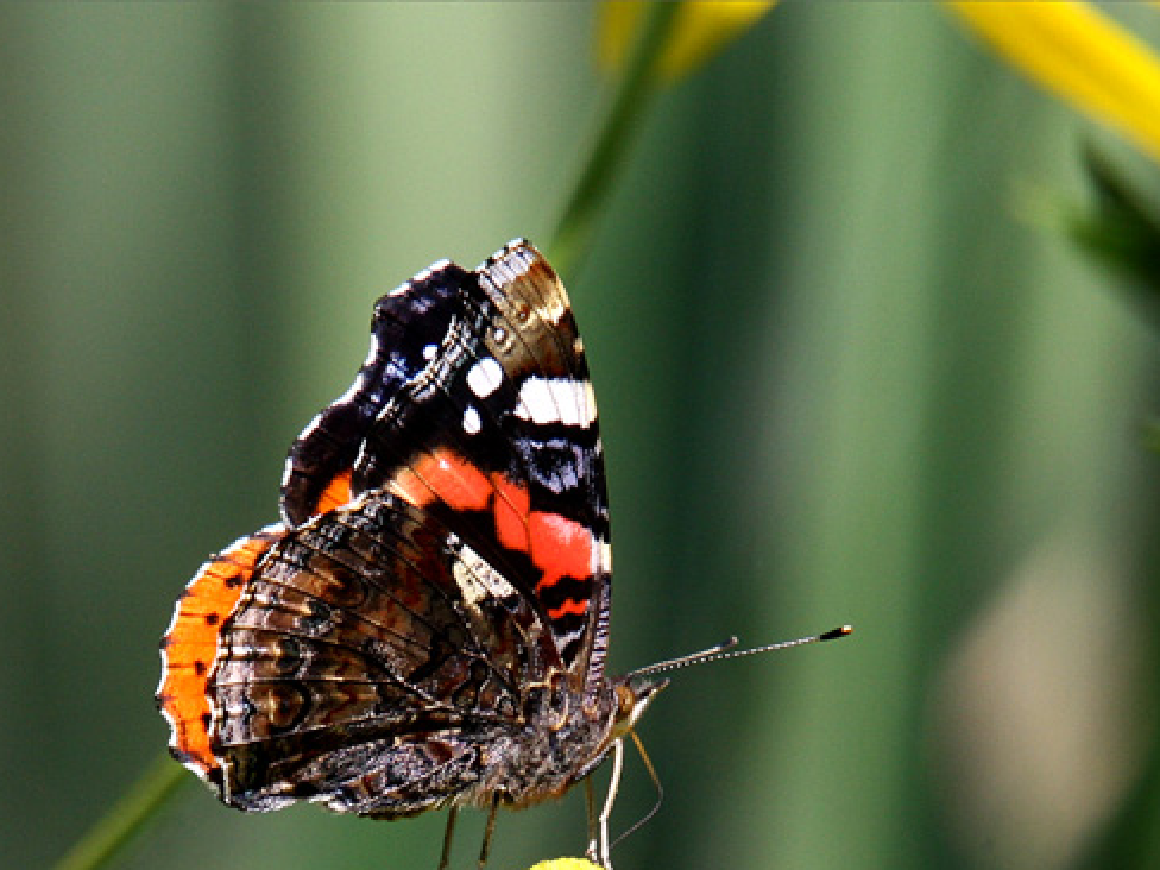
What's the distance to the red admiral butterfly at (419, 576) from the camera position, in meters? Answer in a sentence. In camera coordinates, the red admiral butterfly at (419, 576) has a depth of 0.157 m.
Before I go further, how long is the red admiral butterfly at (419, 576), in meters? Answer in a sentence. Based on the photo, the length of the red admiral butterfly at (419, 576) is estimated at 0.034 m.
